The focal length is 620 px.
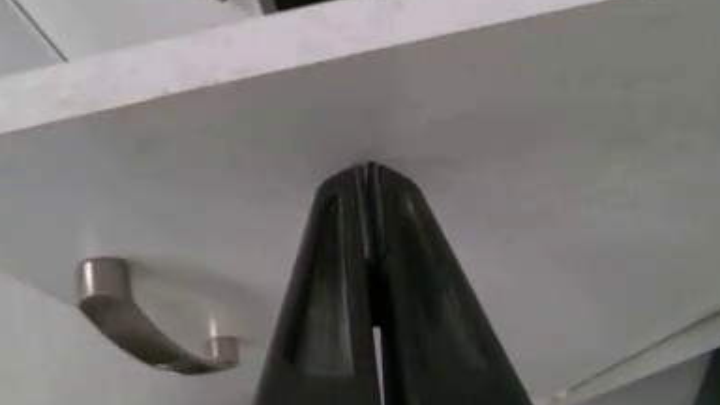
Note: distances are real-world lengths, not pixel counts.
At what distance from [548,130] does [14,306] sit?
107.3 cm

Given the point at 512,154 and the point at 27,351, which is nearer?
the point at 512,154

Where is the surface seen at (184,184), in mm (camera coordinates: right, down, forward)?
(-51, -5, 175)

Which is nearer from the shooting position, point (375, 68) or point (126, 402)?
point (375, 68)

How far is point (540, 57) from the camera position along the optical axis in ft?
0.47

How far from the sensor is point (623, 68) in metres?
0.15

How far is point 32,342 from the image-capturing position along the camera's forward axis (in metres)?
0.98

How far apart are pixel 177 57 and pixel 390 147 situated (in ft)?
0.21

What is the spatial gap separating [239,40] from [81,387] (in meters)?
0.97

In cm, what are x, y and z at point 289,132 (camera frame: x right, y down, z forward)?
(-1.9, -1.8, 15.8)

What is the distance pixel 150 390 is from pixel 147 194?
2.776ft

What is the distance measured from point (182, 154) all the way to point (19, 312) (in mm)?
1015

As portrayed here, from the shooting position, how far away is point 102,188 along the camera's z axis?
16.9cm

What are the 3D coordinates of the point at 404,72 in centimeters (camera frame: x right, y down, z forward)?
(1.0, -3.0, 14.3)

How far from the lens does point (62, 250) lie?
0.659 ft

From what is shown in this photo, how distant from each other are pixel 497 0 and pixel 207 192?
9.6 centimetres

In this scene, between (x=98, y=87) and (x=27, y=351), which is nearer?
(x=98, y=87)

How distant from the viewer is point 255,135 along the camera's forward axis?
15.7 centimetres

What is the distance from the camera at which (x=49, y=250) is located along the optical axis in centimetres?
20.0

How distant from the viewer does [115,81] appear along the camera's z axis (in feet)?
0.46

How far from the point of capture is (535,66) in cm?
14.8
